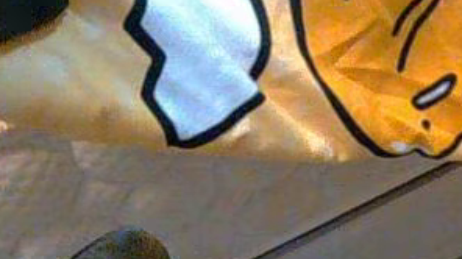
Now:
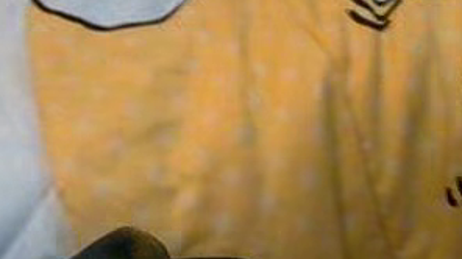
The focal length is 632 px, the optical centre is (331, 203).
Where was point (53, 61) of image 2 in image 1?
out of view
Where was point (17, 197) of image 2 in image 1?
out of view
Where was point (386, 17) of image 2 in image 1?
out of view
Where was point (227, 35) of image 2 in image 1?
out of view
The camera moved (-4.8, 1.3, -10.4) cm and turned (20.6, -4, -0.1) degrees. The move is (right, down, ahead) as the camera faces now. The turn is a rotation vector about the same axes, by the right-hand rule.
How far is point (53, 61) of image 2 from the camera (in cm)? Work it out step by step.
Same point in image 1: out of view, so can't triangulate
Depth by eye ≈ 43.3 cm
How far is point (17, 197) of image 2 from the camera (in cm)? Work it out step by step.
Same point in image 1: out of view, so can't triangulate
Depth by eye ≈ 37.6 cm
